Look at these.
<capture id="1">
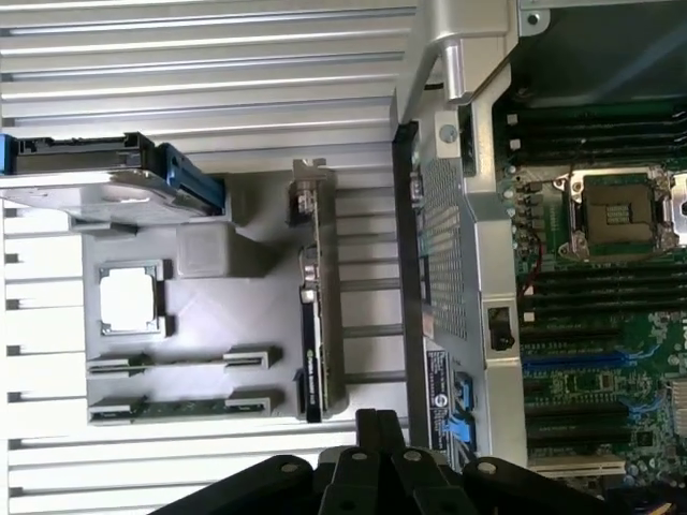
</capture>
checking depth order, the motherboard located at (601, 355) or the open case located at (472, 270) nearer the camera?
the open case
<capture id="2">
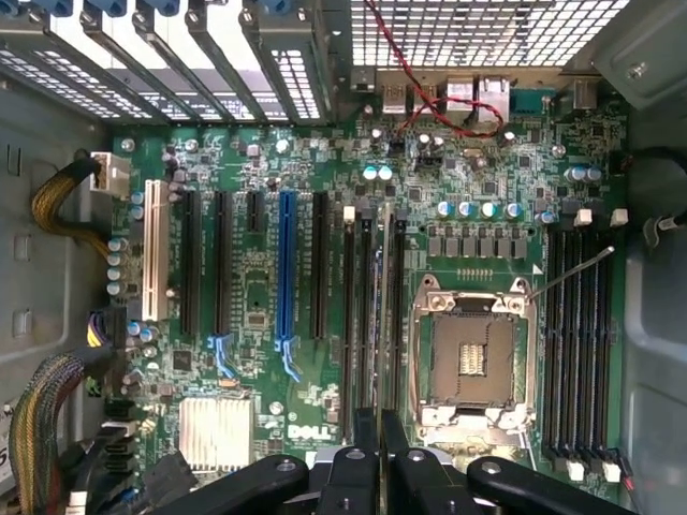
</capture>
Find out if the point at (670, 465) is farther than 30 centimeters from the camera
no
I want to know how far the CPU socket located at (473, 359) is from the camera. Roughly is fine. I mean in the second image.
about 26 centimeters
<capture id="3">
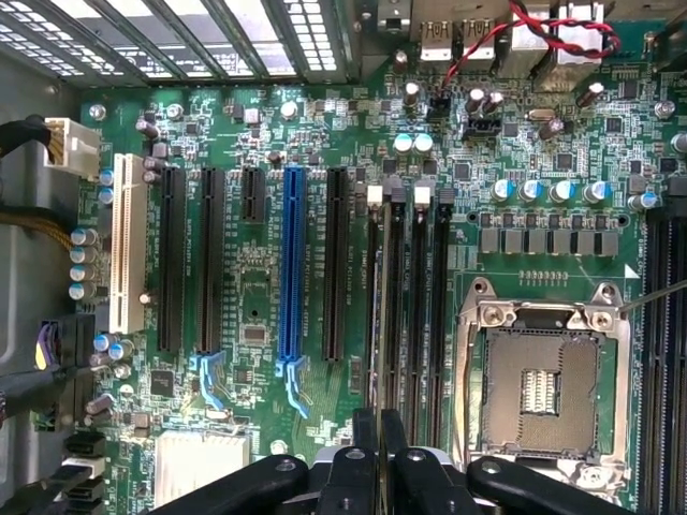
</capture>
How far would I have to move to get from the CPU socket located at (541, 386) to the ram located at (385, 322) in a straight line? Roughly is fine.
about 8 centimeters
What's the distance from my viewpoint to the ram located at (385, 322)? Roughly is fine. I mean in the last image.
about 20 centimeters
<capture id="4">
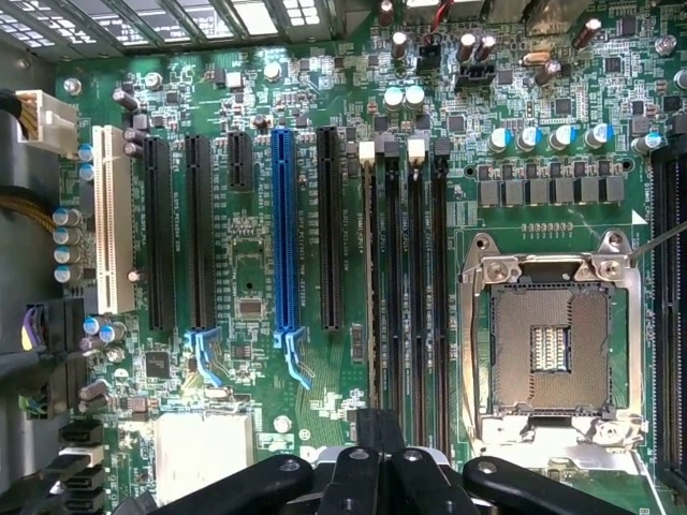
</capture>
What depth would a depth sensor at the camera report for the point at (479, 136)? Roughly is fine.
about 19 centimeters
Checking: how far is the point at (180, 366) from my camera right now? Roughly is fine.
about 20 centimeters
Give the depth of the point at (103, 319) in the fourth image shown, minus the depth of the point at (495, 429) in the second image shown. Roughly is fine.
-5 centimeters
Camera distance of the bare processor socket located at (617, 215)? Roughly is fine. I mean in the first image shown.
about 34 centimeters
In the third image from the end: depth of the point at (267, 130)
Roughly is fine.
about 27 centimeters
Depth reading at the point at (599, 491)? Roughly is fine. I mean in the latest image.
about 19 centimeters
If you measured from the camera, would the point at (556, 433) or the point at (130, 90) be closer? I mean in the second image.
the point at (130, 90)
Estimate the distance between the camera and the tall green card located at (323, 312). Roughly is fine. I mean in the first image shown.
about 29 centimeters
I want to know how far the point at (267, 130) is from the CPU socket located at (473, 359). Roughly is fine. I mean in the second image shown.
about 19 centimeters
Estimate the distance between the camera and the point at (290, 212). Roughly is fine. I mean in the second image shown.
about 26 centimeters
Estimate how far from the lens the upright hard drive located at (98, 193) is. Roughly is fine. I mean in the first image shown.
about 24 centimeters
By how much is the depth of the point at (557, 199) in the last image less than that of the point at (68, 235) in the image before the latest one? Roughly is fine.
3 centimeters
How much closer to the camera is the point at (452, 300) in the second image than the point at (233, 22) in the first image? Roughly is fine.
12 centimeters
